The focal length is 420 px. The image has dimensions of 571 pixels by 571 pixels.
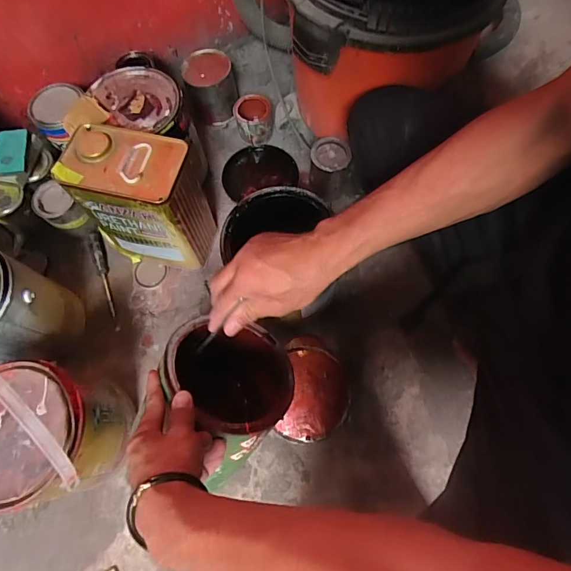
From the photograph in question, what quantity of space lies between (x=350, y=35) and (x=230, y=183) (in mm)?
384

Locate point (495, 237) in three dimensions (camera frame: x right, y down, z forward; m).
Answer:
(0.200, -0.047, 0.389)

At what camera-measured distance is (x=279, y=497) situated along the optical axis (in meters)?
0.657

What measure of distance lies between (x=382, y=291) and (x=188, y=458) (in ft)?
1.458

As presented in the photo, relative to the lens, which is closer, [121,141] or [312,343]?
[121,141]

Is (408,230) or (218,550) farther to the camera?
(408,230)

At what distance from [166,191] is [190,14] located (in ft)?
1.539

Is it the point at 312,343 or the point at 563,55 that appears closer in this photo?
the point at 312,343

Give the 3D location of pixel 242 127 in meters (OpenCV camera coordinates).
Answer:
(-0.085, -0.314, 0.801)

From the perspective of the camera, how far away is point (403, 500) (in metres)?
0.640

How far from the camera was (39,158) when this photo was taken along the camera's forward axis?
71.4cm

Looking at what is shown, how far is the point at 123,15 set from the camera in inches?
28.58

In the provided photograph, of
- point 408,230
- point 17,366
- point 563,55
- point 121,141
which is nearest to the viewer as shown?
point 408,230

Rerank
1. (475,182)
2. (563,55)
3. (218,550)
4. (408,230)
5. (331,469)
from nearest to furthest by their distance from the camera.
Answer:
(218,550) → (475,182) → (408,230) → (331,469) → (563,55)

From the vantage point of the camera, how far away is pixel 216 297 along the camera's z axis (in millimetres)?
472

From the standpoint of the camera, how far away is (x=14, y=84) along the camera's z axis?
71.4 cm

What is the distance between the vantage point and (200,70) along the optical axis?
0.764m

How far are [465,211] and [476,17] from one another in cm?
28.6

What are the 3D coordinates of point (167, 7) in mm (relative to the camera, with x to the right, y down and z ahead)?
(-222, -523, 745)

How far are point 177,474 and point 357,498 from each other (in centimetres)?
39.1

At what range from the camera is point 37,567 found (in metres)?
0.625

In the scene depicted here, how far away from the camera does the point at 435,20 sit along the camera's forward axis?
0.463 m

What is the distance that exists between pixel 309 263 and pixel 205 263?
39.3cm
